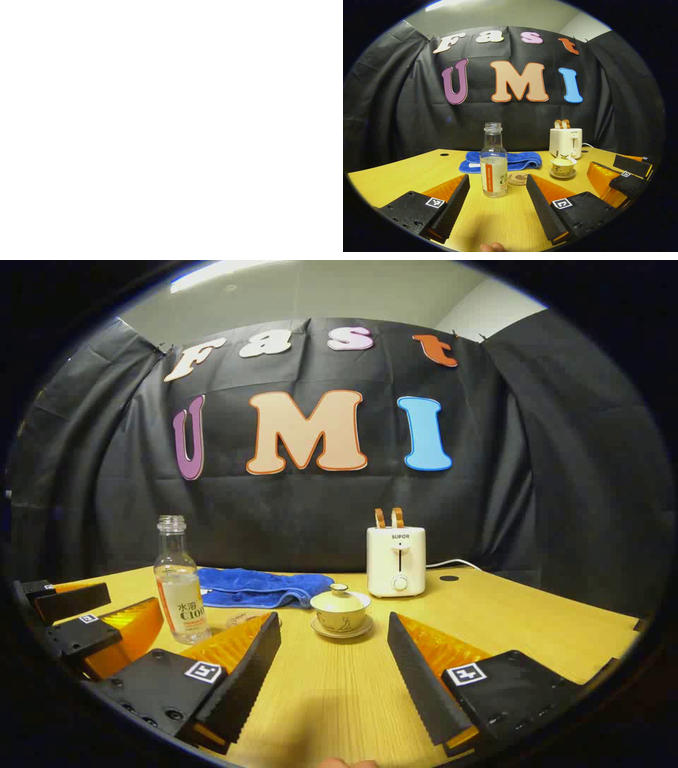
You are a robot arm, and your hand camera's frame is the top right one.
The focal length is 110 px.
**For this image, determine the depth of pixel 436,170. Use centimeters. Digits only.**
36.1

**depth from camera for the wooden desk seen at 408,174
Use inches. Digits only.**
10.0

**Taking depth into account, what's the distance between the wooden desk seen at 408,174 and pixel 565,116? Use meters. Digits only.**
0.898

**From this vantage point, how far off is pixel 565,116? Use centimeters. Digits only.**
66.8

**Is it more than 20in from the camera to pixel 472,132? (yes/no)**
Yes

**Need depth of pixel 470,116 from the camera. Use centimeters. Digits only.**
67.6

